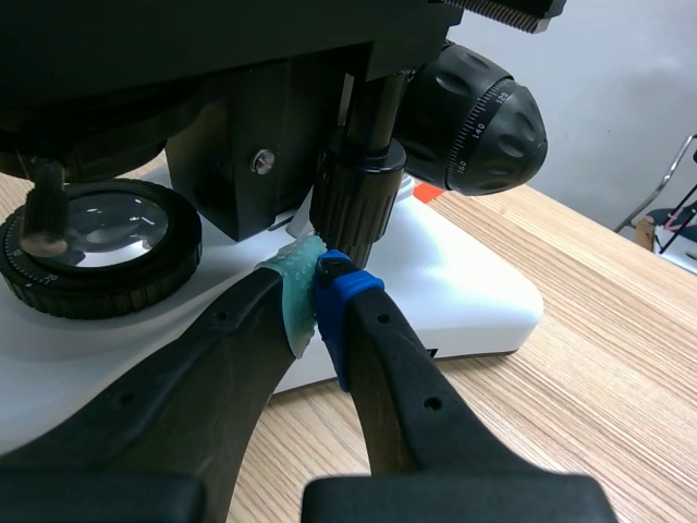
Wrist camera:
depth separation point 127,101 to point 665,100:
0.890 meters
d(the black ribbed stage knob seen at 358,208, point 127,101):
0.071 meters
the black ribbed stage knob seen at 358,208 observed depth:
0.135 meters
camera depth of point 233,347:
0.085 meters
depth offset point 586,88 relative to point 388,245:
0.804 meters
distance from camera to point 298,455:
0.189 meters
